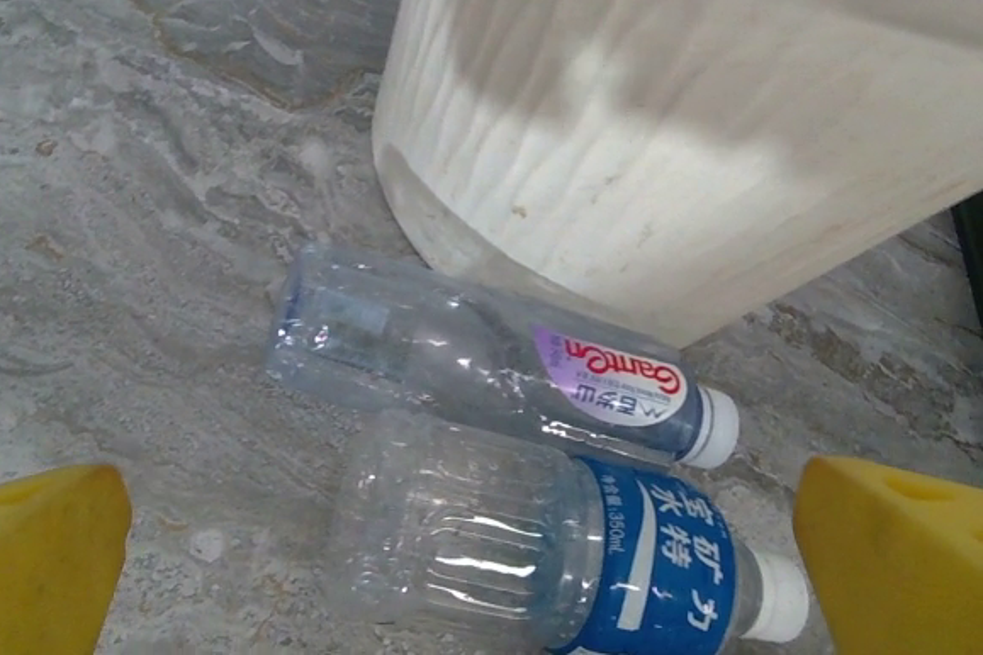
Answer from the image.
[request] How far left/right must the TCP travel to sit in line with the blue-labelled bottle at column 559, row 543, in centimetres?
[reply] 3.0 centimetres right
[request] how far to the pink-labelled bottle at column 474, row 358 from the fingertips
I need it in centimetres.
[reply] 13.7 centimetres
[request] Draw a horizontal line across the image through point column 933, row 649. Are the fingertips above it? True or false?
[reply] true
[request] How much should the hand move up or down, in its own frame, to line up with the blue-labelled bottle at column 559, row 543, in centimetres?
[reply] 8.9 centimetres down
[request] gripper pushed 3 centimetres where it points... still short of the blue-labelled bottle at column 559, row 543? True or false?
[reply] true
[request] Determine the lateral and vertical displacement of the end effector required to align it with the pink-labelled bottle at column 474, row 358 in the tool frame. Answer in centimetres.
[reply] 0.6 centimetres right; 6.2 centimetres down
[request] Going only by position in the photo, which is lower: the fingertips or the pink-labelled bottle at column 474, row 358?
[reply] the fingertips
